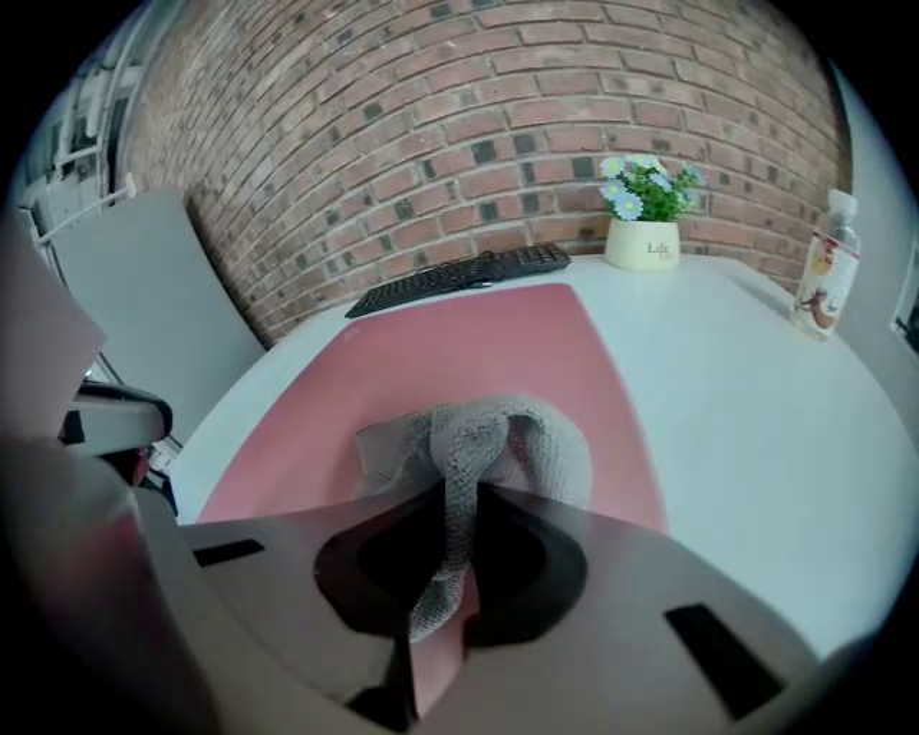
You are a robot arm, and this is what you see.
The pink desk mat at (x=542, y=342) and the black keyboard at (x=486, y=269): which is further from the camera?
the black keyboard
